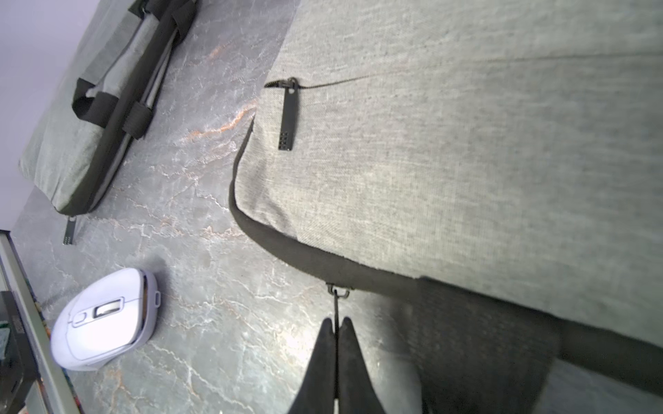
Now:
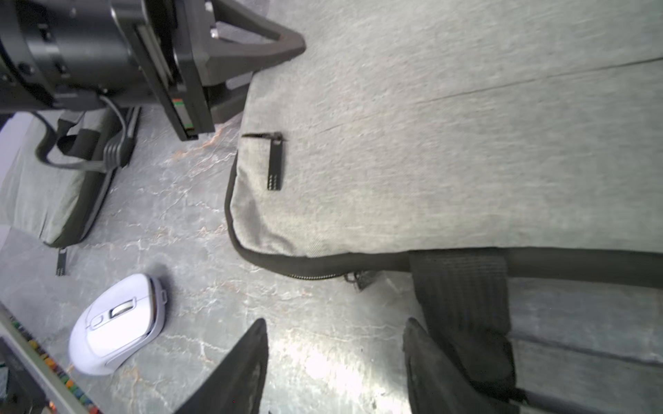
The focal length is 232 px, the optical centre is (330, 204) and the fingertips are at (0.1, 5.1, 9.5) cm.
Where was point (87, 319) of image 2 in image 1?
[71, 313]
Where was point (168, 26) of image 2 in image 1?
out of view
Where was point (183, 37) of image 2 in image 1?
out of view
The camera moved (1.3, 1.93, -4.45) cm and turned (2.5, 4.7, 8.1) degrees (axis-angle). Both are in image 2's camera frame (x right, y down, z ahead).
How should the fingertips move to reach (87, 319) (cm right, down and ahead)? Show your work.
In image 1: (71, 313)
Lens distortion: small
Without the rotation = (71, 313) rotated by (-2.5, -4.7, -8.1) degrees = (38, 380)
Disparity in y = 380 - 319 = 61 px
Pixels from centre = 380 - 204 = 176 px
Depth = (focal length · move down - pixels from centre · move ahead) / disparity = (232 · 1.93 - 176 · (-4.45)) / 61 = (447.76 - (-783.2)) / 61 = 1230.96 / 61 = 20.2 cm
Right of the camera ≈ -21.2 cm
Down from the camera ≈ 9.4 cm
From the fingertips = (right, down, depth) - fingertips = (-21.2, 9.4, 20.2) - (0.1, 5.1, 9.5) = (-21.3, 4.3, 10.7) cm
Would closing now pinch that exact spot? no
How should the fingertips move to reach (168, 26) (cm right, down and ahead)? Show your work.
In image 1: out of view, so can't triangulate
Estimated depth ≈ 12.9 cm
Right of the camera ≈ -9.1 cm
Down from the camera ≈ -9.3 cm
From the fingertips = (right, down, depth) - fingertips = (-9.1, -9.3, 12.9) - (0.1, 5.1, 9.5) = (-9.2, -14.4, 3.4) cm
Would closing now pinch that exact spot? no
